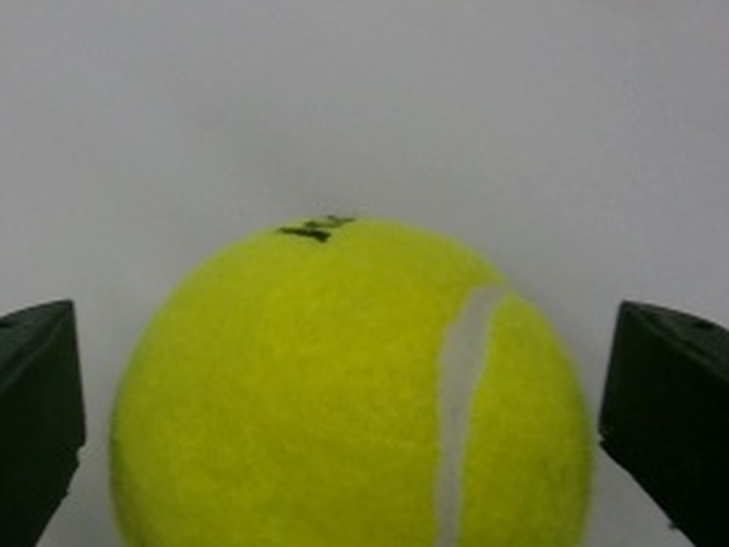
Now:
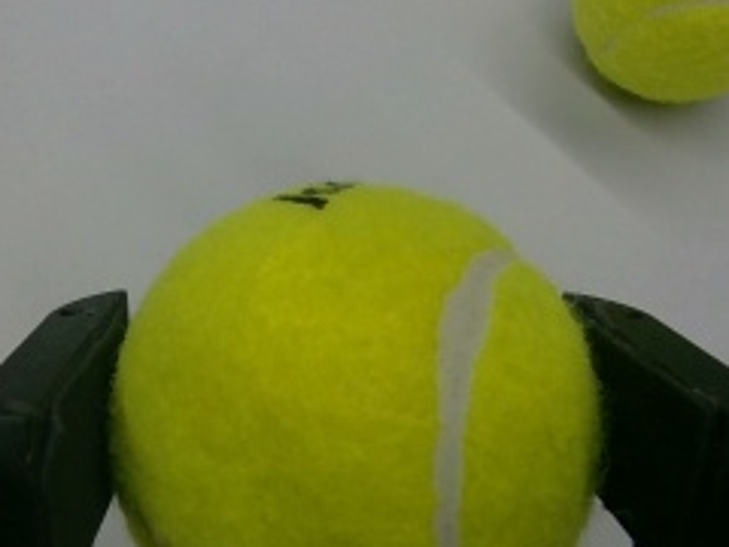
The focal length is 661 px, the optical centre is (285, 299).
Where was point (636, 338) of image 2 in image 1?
on the gripper
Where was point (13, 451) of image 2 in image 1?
on the gripper
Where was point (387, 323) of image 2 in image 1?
moved
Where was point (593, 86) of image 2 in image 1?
out of view
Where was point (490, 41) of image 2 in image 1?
out of view
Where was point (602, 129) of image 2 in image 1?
out of view
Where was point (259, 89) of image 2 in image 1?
out of view
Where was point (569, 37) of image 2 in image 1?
out of view
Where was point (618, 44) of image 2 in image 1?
out of view
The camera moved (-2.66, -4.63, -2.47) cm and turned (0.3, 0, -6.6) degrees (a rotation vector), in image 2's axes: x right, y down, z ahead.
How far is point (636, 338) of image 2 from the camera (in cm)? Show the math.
Same point in image 1: it moves with the camera, so can't triangulate
Depth by eye ≈ 8.3 cm
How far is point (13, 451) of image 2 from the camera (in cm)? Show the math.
Same point in image 1: it moves with the camera, so can't triangulate
Depth by eye ≈ 6.4 cm
